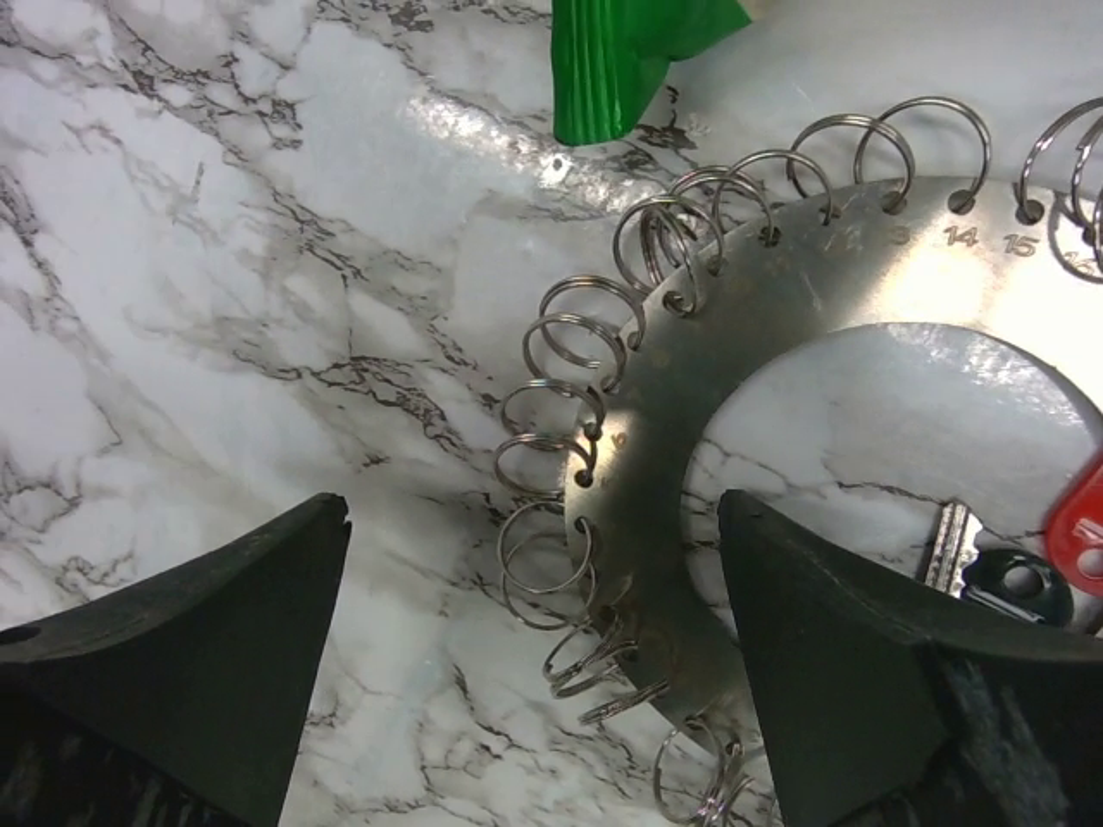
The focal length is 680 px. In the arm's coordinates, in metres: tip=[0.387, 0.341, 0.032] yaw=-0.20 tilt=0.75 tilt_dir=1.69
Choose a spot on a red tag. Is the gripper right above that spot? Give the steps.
Red tag: pixel (1074, 529)
Going straight down, the gripper lands at: (548, 489)
Error right in the image ≈ 0.110 m
Error up in the image ≈ -0.001 m
Image right, in the arm's axes = (cos(yaw), sin(yaw)) = (cos(-0.20), sin(-0.20)) = (0.980, -0.199)
Image up, in the arm's axes = (-sin(yaw), cos(yaw)) = (0.199, 0.980)
Move = error right * image right + error up * image up = 0.110 * (0.980, -0.199) + (-0.001) * (0.199, 0.980) = (0.108, -0.023) m
New position = tip + move = (0.387, 0.341) + (0.108, -0.023) = (0.495, 0.318) m
Distance to move = sqrt(0.108^2 + (-0.023)^2) = 0.110 m
Lined up (within 0.02 m)? 0.110 >= 0.02, so no
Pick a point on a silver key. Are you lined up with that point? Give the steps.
Silver key: pixel (959, 526)
Going straight down, the gripper lands at: (548, 489)
Error right in the image ≈ 0.089 m
Error up in the image ≈ -0.002 m
Image right, in the arm's axes = (cos(yaw), sin(yaw)) = (cos(-0.20), sin(-0.20)) = (0.980, -0.199)
Image up, in the arm's axes = (-sin(yaw), cos(yaw)) = (0.199, 0.980)
Move = error right * image right + error up * image up = 0.089 * (0.980, -0.199) + (-0.002) * (0.199, 0.980) = (0.087, -0.020) m
New position = tip + move = (0.387, 0.341) + (0.087, -0.020) = (0.474, 0.321) m
Distance to move = sqrt(0.087^2 + (-0.020)^2) = 0.089 m
Lined up (within 0.02 m)? 0.089 >= 0.02, so no
